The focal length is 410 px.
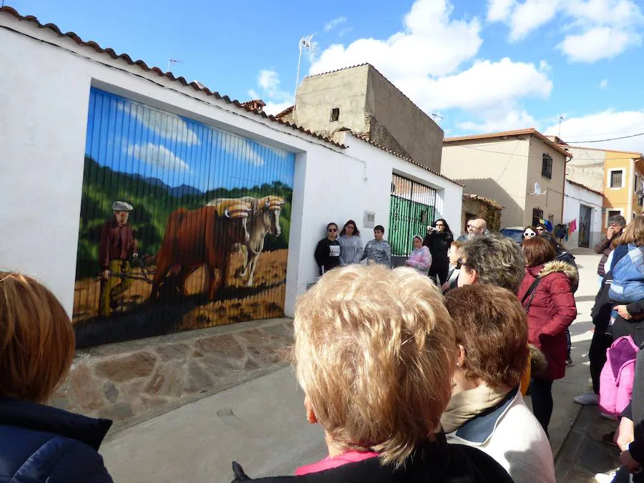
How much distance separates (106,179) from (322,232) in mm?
3555

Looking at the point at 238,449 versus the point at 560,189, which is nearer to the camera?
the point at 238,449

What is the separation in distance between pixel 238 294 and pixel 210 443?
2.91m

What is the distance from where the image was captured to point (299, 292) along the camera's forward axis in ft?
21.8

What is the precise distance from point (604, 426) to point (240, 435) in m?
3.11

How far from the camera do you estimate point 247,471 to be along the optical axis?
295 cm

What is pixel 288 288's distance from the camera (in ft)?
22.1

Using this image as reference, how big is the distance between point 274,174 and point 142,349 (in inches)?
125

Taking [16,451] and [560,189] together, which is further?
[560,189]

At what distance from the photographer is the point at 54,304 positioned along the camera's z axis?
1182 millimetres

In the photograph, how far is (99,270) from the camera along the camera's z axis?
4.41 m

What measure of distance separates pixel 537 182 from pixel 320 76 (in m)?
11.3

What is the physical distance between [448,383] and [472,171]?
19.7 metres

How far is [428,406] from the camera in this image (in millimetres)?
858

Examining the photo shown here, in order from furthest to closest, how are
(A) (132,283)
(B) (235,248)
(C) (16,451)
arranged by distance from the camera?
(B) (235,248), (A) (132,283), (C) (16,451)

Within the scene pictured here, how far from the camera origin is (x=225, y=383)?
170 inches

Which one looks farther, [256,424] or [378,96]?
[378,96]

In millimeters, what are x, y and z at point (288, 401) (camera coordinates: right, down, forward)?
(-337, 1584, 4082)

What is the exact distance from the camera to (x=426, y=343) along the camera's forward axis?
0.88 m

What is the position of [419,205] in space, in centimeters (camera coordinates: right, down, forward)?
(240, -88, 1009)

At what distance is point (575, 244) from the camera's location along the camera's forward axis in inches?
932

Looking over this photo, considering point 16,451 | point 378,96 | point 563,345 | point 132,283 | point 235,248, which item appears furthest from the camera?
point 378,96

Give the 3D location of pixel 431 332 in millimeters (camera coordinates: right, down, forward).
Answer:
(240, 198, 897)
